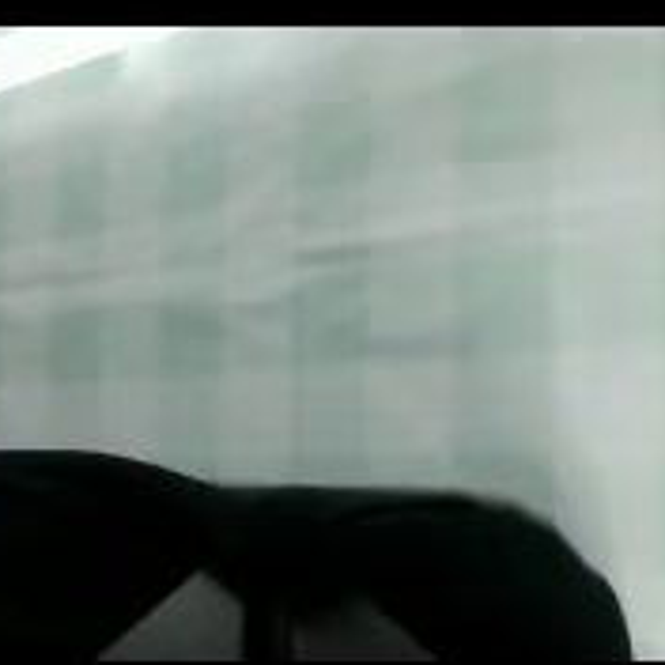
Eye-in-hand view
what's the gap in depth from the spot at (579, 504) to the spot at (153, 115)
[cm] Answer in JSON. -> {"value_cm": 12.4}
